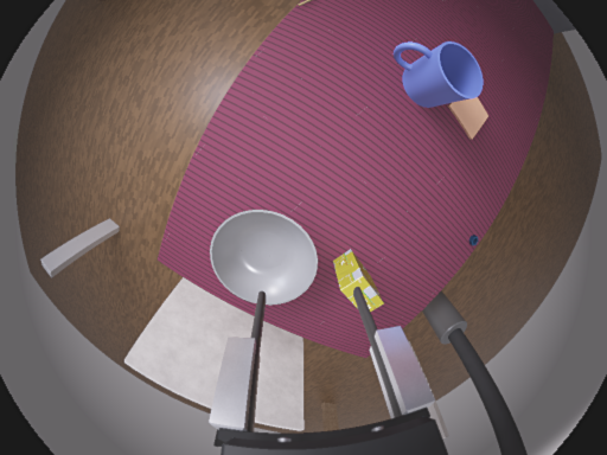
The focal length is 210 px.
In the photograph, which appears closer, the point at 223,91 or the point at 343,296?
the point at 343,296

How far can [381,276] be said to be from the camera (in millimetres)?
354

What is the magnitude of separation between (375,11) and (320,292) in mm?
494

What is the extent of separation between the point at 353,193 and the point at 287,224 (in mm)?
107

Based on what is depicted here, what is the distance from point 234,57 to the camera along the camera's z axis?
2.852 ft

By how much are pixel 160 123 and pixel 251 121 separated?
1207 mm

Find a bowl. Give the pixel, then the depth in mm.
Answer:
[263, 256], 332 mm

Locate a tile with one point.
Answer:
(470, 115)

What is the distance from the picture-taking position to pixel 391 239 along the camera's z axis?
327mm

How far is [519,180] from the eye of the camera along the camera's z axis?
1.099m

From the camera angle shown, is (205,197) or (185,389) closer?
(205,197)

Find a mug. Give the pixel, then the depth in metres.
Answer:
(432,79), 0.173 metres

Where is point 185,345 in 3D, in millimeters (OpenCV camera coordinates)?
(-357, 357, 495)

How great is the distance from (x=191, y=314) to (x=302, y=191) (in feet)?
1.973

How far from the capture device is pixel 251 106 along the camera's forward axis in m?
0.253

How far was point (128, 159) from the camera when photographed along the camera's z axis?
1.053m

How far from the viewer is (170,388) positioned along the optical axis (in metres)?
0.353

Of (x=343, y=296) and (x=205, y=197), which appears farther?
(x=343, y=296)

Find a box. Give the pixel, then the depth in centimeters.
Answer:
[356, 279], 26.3 centimeters

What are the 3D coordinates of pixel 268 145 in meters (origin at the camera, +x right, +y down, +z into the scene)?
(-0.049, -0.115, 0.274)

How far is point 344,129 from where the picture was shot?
266mm
